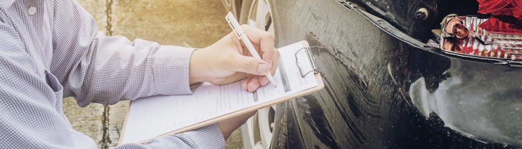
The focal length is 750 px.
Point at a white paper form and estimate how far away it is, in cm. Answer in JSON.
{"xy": [212, 100], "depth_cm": 111.5}
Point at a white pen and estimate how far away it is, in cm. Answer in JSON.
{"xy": [246, 41], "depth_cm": 110.0}
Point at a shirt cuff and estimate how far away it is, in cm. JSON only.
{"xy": [173, 70], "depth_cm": 116.0}
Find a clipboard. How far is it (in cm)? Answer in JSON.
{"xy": [257, 105], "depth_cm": 106.0}
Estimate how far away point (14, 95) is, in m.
0.921
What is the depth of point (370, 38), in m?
0.973
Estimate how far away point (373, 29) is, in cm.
97.5
